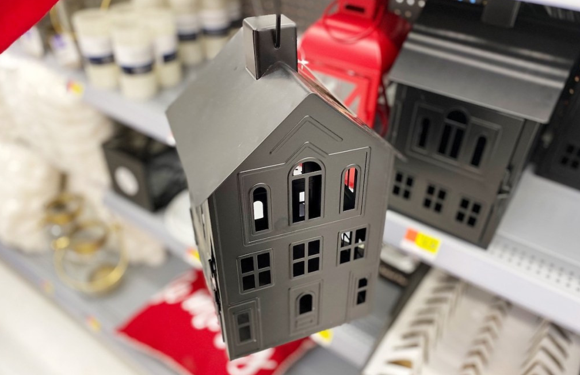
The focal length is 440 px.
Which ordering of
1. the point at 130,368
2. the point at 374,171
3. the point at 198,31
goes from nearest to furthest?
1. the point at 374,171
2. the point at 198,31
3. the point at 130,368

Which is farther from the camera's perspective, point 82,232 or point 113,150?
point 82,232

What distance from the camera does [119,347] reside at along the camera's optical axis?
1589 millimetres

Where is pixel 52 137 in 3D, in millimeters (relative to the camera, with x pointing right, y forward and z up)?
(-793, 1486, 168)

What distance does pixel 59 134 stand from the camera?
1413 millimetres

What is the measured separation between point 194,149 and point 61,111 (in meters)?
1.17

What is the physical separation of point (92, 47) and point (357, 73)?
0.76m

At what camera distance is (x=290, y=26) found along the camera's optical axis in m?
0.32

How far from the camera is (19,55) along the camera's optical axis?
1.43 metres

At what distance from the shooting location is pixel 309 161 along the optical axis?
35cm

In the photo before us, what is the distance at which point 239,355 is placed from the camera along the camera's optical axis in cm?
42

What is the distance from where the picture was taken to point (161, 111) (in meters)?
1.09

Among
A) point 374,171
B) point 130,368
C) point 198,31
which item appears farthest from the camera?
point 130,368

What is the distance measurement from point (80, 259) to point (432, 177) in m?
1.49

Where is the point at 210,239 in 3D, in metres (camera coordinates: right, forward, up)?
(-0.07, 0.37, -0.04)

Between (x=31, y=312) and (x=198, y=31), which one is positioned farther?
(x=31, y=312)

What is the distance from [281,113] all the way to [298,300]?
195mm

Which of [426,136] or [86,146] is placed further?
[86,146]

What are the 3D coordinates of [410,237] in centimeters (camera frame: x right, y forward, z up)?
(22, 80, -9)

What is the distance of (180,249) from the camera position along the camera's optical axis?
1.31 meters

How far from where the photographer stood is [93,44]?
113cm

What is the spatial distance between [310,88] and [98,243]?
4.99 feet

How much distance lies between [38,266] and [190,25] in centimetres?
127
